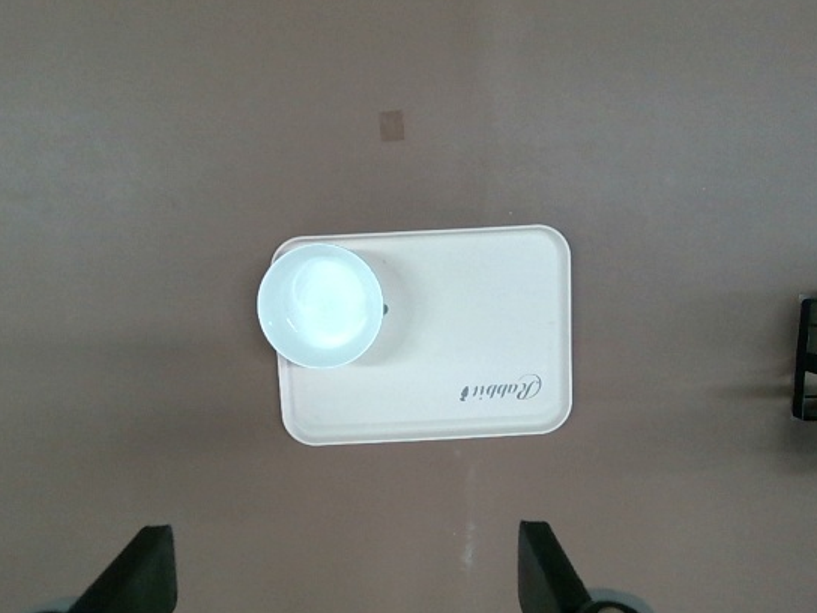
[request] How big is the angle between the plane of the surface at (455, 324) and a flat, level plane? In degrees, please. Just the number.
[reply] 0
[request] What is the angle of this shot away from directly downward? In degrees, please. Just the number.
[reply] 7
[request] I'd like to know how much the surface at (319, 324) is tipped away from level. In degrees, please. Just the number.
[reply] 1
